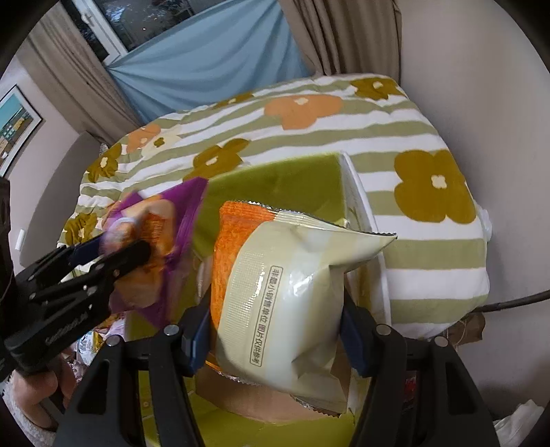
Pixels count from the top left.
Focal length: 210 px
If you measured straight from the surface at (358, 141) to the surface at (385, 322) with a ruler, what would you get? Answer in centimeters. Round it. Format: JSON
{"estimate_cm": 61}

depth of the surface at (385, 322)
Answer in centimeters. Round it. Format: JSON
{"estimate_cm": 11}

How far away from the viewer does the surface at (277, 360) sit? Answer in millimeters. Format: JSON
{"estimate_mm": 79}

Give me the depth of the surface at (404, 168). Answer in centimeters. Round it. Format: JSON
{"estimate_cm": 49}

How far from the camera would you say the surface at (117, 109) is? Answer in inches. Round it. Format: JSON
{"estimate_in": 37}

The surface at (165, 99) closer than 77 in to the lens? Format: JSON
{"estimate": true}

